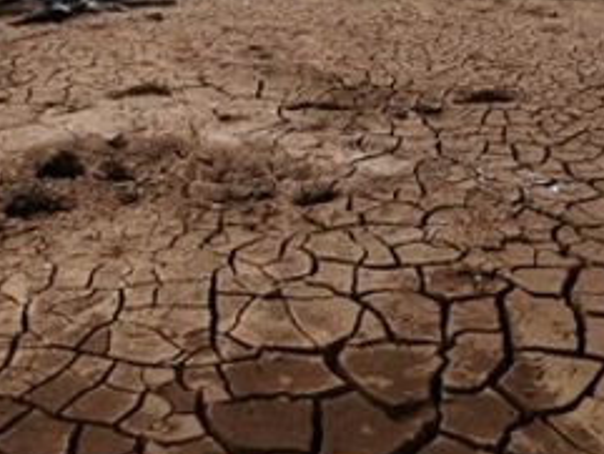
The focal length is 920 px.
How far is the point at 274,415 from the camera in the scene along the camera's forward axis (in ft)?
10.1

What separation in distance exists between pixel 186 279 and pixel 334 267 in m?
0.62

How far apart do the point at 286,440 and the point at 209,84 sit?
329 cm

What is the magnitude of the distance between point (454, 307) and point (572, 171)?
56.1 inches

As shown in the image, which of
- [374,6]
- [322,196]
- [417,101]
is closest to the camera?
[322,196]

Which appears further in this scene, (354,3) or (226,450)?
(354,3)

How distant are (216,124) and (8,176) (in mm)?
1266

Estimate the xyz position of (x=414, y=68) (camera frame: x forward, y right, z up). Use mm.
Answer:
(6189, 744, 1058)

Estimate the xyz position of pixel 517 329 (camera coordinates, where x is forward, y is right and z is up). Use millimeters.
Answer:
(3522, 797, -381)

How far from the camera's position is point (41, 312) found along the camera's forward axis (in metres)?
3.53

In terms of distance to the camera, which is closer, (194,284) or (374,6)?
(194,284)

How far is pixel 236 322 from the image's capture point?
3521 mm

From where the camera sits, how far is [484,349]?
3.41 metres

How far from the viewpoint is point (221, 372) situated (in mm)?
3262

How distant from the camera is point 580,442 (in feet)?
9.92

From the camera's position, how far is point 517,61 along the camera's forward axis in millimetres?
6323

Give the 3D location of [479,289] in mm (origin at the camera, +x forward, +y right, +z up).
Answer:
(3743, 702, -248)

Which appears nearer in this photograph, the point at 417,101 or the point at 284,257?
the point at 284,257

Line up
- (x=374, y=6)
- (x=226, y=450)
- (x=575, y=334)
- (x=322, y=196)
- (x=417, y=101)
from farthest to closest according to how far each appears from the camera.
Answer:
(x=374, y=6) > (x=417, y=101) > (x=322, y=196) > (x=575, y=334) > (x=226, y=450)

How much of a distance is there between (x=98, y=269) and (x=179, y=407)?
36.8 inches

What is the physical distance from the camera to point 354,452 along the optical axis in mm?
2952

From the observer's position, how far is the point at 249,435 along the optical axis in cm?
300

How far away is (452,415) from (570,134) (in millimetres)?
2506
